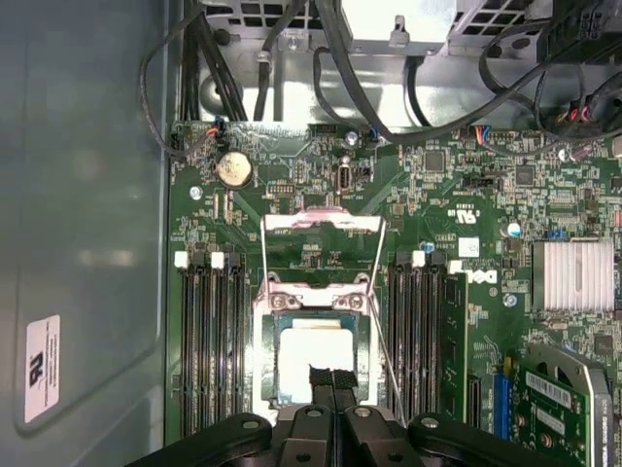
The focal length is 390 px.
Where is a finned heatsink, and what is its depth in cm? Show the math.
Pixel: (573, 271)
Edge pixels: (534, 275), (612, 275)
Size in the image = 612 - 534 = 78 px
True size ≈ 5.0 cm
Depth = focal length · true size / size in the image = 390 · 5.0 / 78 = 25.0 cm
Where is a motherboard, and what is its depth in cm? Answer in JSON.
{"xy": [312, 233], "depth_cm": 23.7}
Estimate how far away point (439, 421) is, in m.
0.11
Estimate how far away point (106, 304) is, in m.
0.16
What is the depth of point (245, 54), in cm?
25.5
